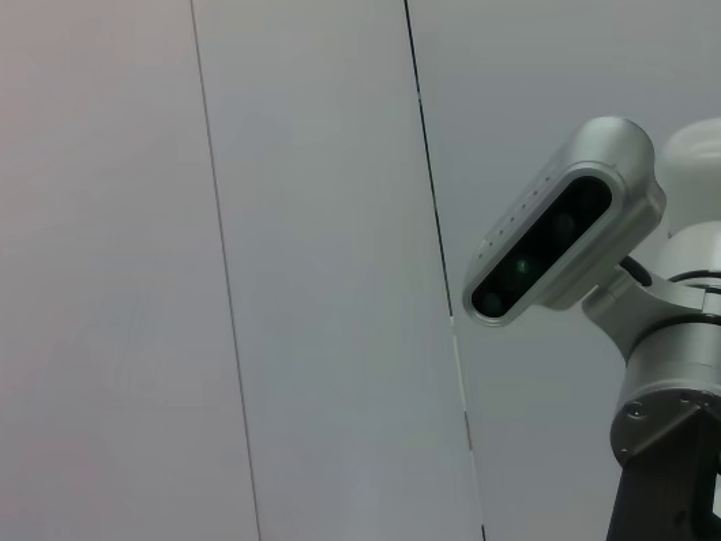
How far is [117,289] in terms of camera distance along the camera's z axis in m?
0.537

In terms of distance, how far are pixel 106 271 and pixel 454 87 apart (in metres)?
0.552

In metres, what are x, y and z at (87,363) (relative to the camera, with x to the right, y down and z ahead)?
(-0.168, 0.057, 0.511)

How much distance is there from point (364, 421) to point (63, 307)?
1.161 feet

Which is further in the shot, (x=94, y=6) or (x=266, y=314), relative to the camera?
(x=266, y=314)

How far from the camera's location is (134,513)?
20.88 inches

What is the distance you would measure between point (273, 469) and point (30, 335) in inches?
9.62

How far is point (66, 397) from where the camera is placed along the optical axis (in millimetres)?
495

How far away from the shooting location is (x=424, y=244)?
3.069ft

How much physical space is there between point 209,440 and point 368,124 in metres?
0.395

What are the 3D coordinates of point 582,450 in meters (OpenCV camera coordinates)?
(0.240, 0.195, 0.910)

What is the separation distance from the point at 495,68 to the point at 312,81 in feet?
0.866

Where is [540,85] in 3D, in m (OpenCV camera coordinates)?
(0.196, -0.203, 0.918)

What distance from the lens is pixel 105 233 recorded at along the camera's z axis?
533 mm

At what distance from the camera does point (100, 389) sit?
51.7 centimetres

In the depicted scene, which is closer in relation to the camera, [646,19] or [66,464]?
[66,464]

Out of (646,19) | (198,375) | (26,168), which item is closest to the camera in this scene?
(26,168)

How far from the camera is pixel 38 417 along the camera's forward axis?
0.478 metres

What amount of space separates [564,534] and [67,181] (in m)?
0.671

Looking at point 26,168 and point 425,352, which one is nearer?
point 26,168

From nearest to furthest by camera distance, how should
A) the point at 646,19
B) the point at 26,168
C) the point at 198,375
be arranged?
1. the point at 26,168
2. the point at 198,375
3. the point at 646,19

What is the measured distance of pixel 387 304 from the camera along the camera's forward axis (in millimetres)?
844

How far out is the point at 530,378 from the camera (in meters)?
0.934
